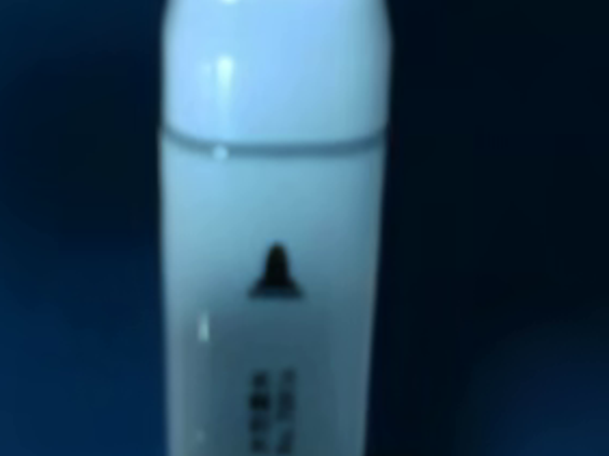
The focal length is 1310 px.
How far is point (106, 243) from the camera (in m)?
0.158
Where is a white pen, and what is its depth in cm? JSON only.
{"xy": [275, 27], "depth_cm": 8.5}
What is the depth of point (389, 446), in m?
0.174
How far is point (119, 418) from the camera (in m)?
0.171
